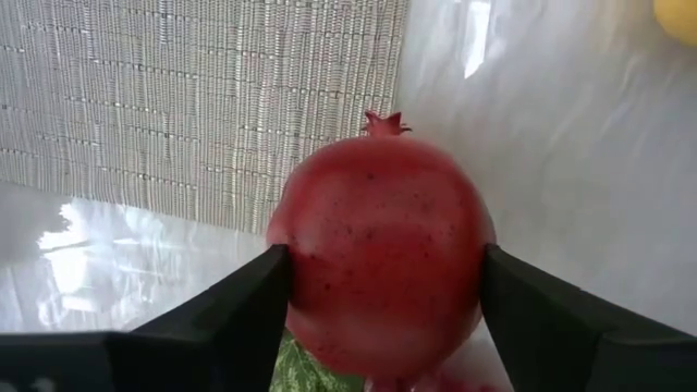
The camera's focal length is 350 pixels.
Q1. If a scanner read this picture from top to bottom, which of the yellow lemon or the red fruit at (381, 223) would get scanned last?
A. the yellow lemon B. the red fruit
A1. B

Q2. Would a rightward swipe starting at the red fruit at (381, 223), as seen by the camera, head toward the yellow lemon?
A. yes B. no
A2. A

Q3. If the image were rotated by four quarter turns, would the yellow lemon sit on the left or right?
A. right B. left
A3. A

